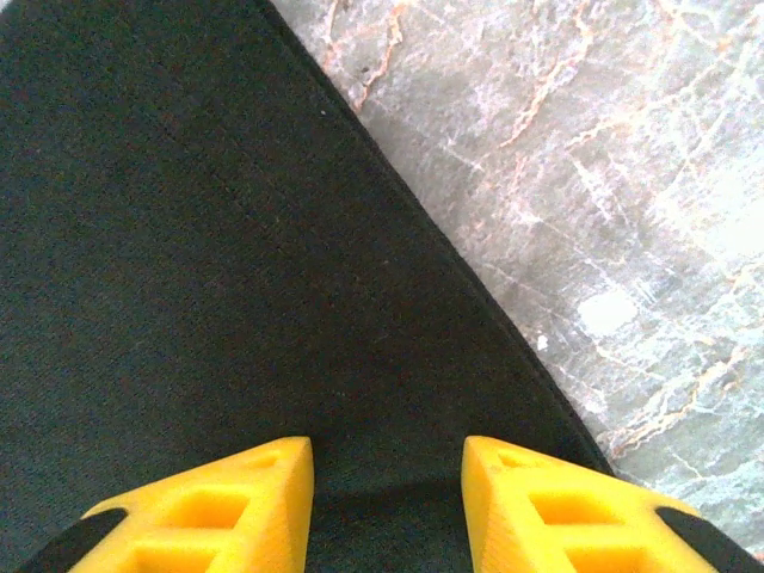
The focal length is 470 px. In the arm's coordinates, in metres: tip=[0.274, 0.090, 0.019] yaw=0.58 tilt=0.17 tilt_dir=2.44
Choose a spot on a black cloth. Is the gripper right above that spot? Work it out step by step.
Black cloth: pixel (227, 277)
Where the gripper would land: (389, 447)
Error right in the picture ≈ -0.031 m
Error up in the picture ≈ 0.036 m
Picture right, in the arm's axes = (cos(yaw), sin(yaw)) = (cos(0.58), sin(0.58)) = (0.836, 0.548)
Picture up, in the arm's axes = (-sin(yaw), cos(yaw)) = (-0.548, 0.836)
Move = error right * picture right + error up * picture up = -0.031 * (0.836, 0.548) + 0.036 * (-0.548, 0.836) = (-0.046, 0.013) m
Target = tip + move = (0.274, 0.090) + (-0.046, 0.013) = (0.228, 0.103) m
Distance to move = sqrt((-0.046)^2 + 0.013^2) = 0.048 m
Lined up (within 0.02 m)? 0.048 >= 0.02, so no
